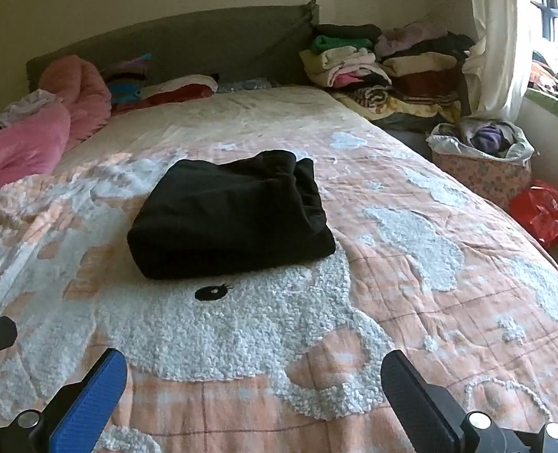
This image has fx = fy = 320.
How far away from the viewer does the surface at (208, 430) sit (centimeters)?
17.0
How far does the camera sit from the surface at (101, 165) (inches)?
25.7
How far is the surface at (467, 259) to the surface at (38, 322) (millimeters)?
468
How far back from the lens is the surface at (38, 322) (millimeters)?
238
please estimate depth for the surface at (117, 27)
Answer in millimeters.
1768
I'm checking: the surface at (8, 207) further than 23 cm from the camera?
Yes.
